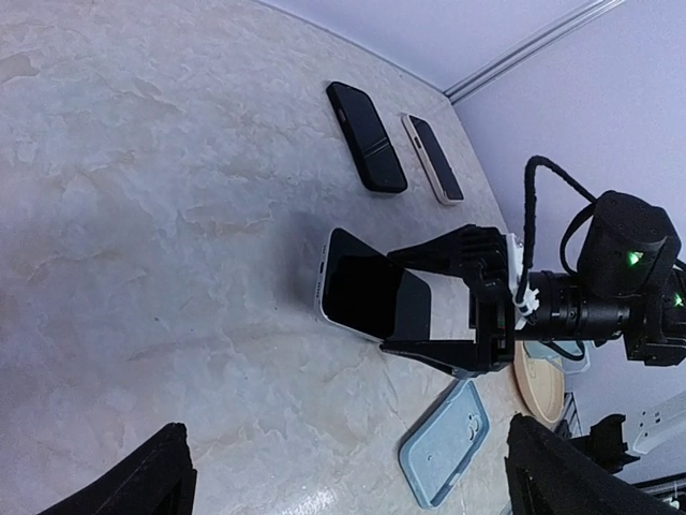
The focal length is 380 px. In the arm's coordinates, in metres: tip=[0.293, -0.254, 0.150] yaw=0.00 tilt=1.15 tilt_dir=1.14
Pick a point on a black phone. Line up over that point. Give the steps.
Black phone: at (368, 295)
Where the gripper would land: (179, 442)
Offset right in the image ≈ 0.109 m
Offset up in the image ≈ 0.110 m
Image right, in the arm's axes = (cos(yaw), sin(yaw)) = (cos(0.00), sin(0.00)) = (1.000, 0.000)
Image up, in the arm's axes = (-sin(yaw), cos(yaw)) = (0.000, 1.000)
Move = offset right × image right + offset up × image up = 0.109 × (1.000, 0.000) + 0.110 × (0.000, 1.000) = (0.109, 0.110) m
Target = tip + move = (0.293, -0.254) + (0.109, 0.110) = (0.402, -0.144) m
Distance to move = √(0.109² + 0.110²) = 0.155 m
Lined up already (within 0.02 m)? 0.155 ≥ 0.02, so no
